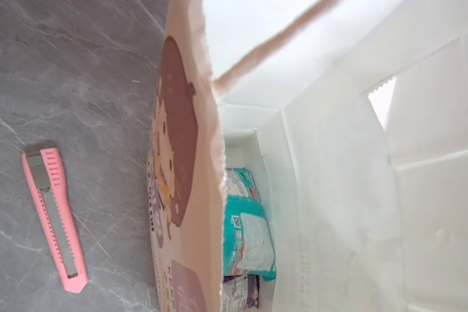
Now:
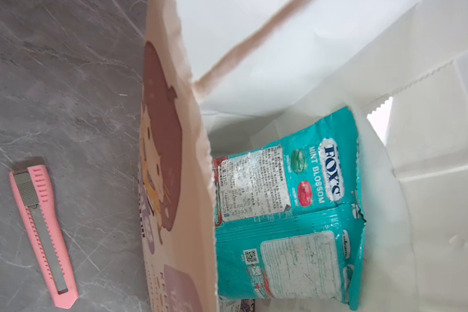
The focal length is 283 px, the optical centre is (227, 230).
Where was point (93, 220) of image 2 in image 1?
[104, 206]
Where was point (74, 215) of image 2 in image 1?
[84, 200]
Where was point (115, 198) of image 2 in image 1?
[126, 184]
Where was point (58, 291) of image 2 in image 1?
[68, 275]
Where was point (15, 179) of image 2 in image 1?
[28, 162]
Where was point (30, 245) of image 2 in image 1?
[41, 228]
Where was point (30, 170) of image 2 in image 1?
[43, 153]
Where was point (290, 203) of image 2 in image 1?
moved
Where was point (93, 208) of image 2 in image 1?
[104, 194]
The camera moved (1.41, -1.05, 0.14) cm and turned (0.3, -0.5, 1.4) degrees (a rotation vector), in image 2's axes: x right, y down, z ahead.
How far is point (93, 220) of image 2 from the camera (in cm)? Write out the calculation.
In image 1: (104, 206)
Lens distortion: small
Corrected for the turn = (104, 206) rotated by (-0.3, 0.5, -1.4) degrees = (106, 211)
Disparity in x = 106 − 93 = 13 px
Pixels from centre = 106 − 227 = -121 px
Depth = (focal length × move right − pixels from centre × move ahead) ÷ disparity = (283 × 1.41 − (-121) × 0.14) ÷ 13 = (399.03 − (-16.94)) ÷ 13 = 415.97 ÷ 13 = 32.0 cm
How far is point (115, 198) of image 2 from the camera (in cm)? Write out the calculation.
In image 1: (126, 184)
Lens distortion: small
Corrected for the turn = (126, 184) rotated by (-0.3, 0.5, -1.4) degrees = (128, 188)
Disparity in x = 128 − 115 = 13 px
Pixels from centre = 128 − 227 = -99 px
Depth = (focal length × move right − pixels from centre × move ahead) ÷ disparity = (283 × 1.41 − (-99) × 0.14) ÷ 13 = (399.03 − (-13.86)) ÷ 13 = 412.89 ÷ 13 = 31.8 cm
